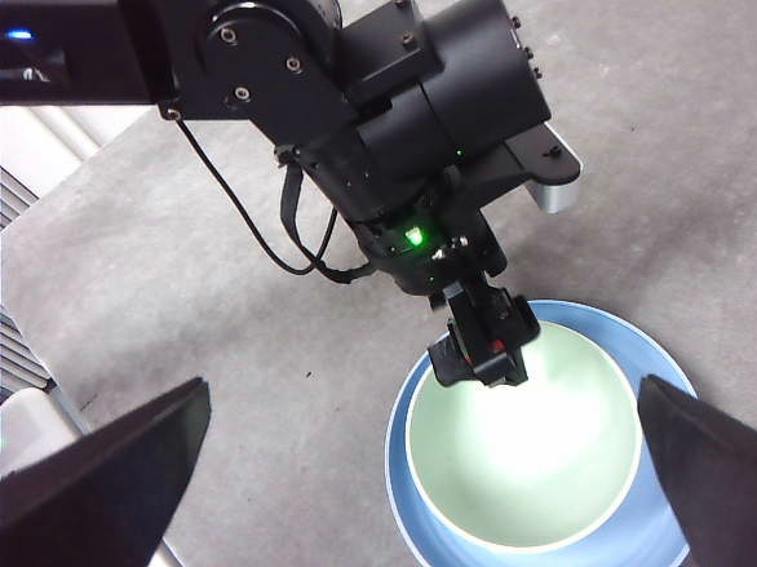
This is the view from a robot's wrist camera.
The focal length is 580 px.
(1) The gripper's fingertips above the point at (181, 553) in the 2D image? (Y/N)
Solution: Y.
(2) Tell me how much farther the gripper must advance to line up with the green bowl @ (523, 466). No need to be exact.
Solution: 20 centimeters.
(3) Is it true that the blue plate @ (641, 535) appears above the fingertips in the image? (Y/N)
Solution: N.
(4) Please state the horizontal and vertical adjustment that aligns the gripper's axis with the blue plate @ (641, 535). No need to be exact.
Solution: Right by 12 centimeters, then down by 20 centimeters.
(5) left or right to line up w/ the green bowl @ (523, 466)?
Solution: Right.
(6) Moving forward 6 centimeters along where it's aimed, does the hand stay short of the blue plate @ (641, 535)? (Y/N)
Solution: Y.
